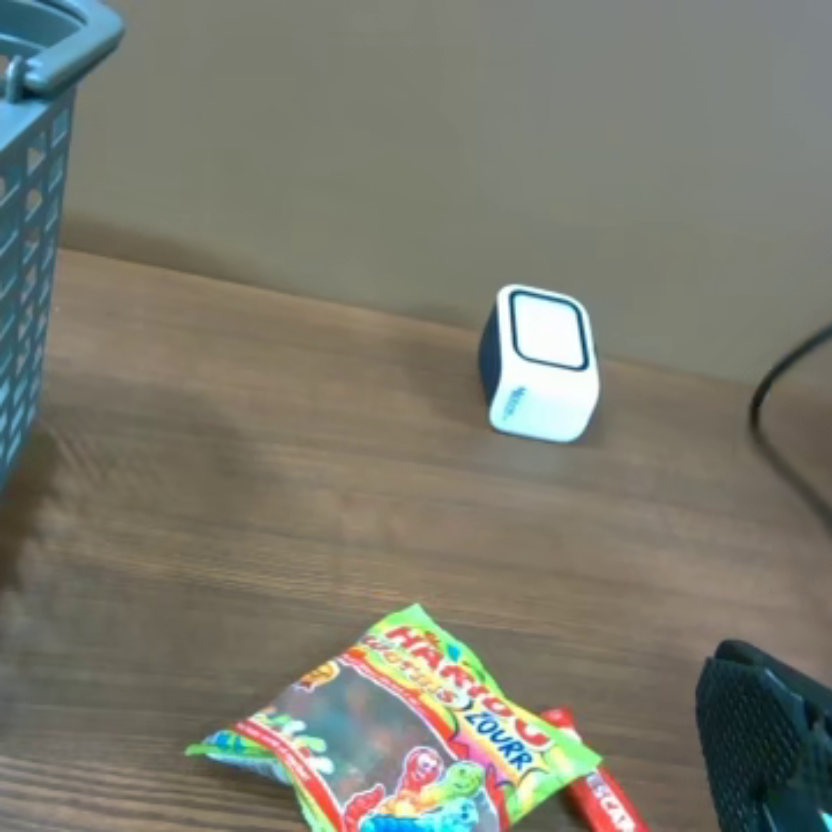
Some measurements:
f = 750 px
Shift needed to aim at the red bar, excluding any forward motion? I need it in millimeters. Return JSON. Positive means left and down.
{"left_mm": -145, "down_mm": 284}
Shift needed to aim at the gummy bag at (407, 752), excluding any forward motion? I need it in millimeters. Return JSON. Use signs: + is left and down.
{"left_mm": -38, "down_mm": 230}
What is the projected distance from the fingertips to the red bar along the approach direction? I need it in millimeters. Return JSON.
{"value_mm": 196}
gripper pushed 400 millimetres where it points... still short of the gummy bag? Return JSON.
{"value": false}
